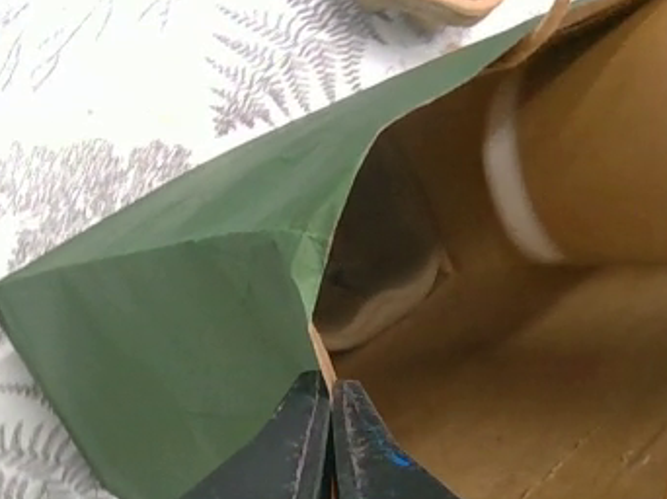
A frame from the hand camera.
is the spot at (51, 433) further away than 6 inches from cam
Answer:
Yes
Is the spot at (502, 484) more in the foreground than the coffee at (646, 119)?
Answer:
No
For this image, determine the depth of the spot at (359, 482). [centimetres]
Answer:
8.9
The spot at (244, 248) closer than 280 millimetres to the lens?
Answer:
Yes
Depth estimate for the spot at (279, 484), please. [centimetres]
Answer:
8.8
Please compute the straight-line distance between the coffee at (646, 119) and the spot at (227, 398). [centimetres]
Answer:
11.7
